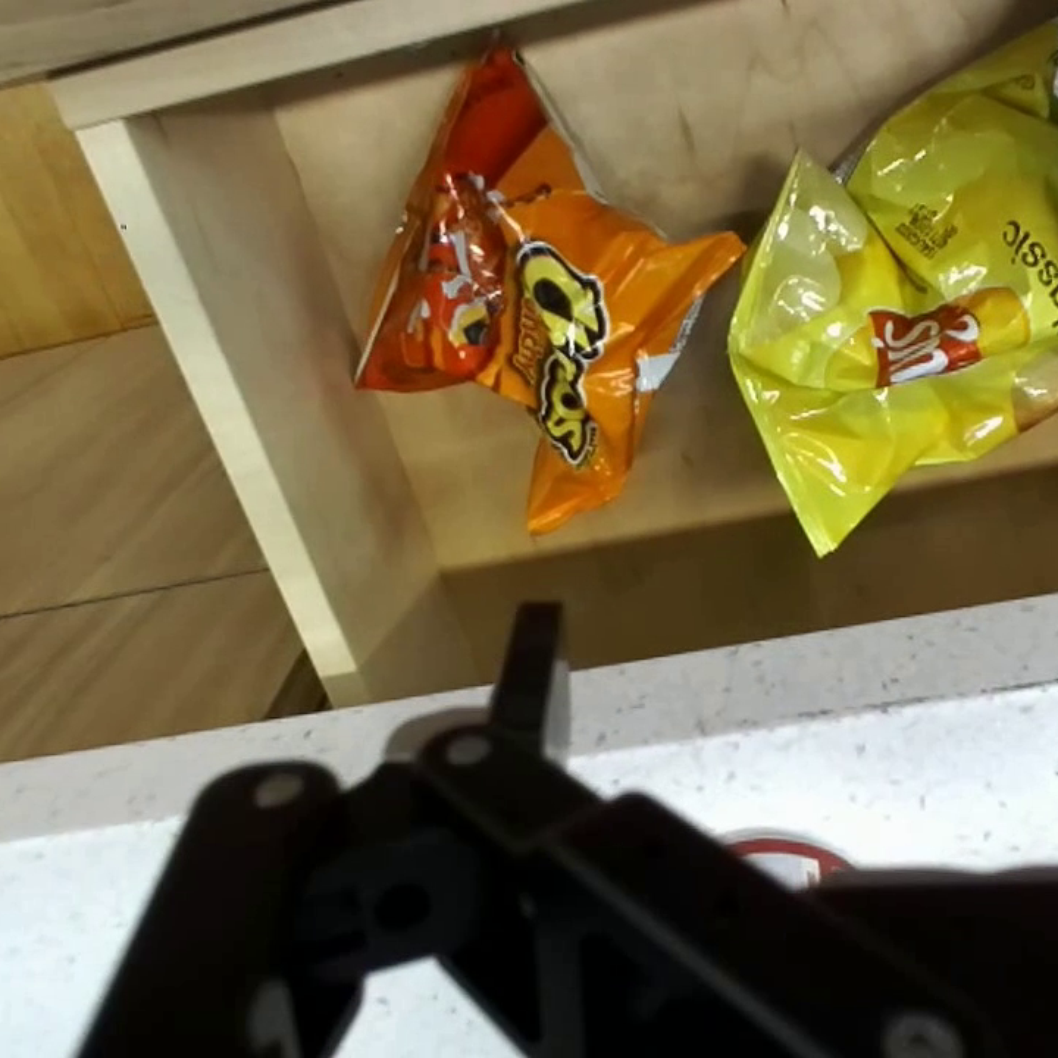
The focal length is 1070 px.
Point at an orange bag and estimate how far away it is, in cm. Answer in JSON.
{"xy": [537, 291], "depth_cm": 30.4}
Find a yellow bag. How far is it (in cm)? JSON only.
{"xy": [916, 357], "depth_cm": 30.5}
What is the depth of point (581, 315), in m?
0.307
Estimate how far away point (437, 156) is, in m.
0.320
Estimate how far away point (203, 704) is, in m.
0.379
